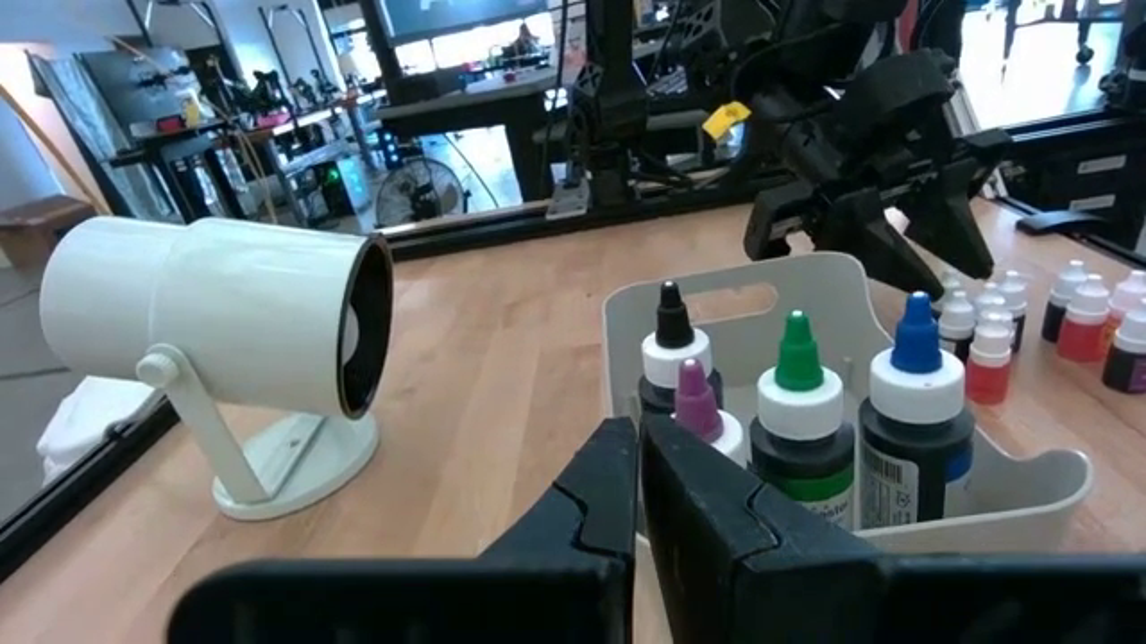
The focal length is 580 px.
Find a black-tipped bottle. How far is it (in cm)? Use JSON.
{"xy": [677, 342], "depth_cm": 22.9}
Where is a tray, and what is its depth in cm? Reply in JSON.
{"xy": [1028, 492], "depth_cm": 18.5}
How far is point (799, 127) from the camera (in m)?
0.402
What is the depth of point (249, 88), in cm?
427.7
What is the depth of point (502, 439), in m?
0.366
